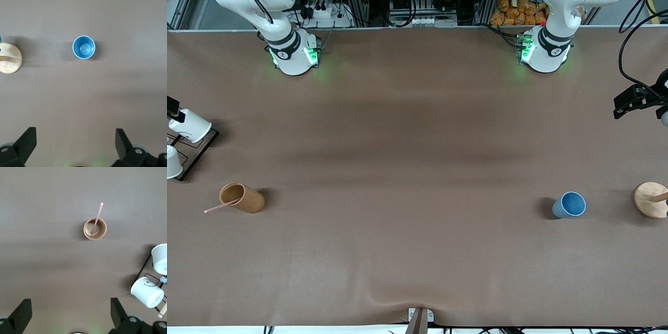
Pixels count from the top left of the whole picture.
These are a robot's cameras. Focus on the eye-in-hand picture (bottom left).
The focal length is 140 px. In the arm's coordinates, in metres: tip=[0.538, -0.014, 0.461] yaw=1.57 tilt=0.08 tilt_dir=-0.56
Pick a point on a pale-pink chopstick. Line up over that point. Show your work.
Pale-pink chopstick: pixel (97, 218)
Going straight down, the gripper lands at: (81, 245)
Gap right in the image ~ 0.057 m
Gap up in the image ~ 0.112 m
Image right, in the arm's axes = (cos(yaw), sin(yaw)) = (cos(1.57), sin(1.57)) = (0.001, 1.000)
Image up, in the arm's axes = (-sin(yaw), cos(yaw)) = (-1.000, 0.001)
Move = gap right * image right + gap up * image up = 0.057 * (0.001, 1.000) + 0.112 * (-1.000, 0.001) = (-0.112, 0.057) m
Target = tip + move = (0.538, -0.014) + (-0.112, 0.057) = (0.426, 0.043) m
Length of the move = sqrt((-0.112)**2 + 0.057**2) = 0.126 m
Lined up before moving (within 0.02 m)? 0.126 >= 0.02, so no
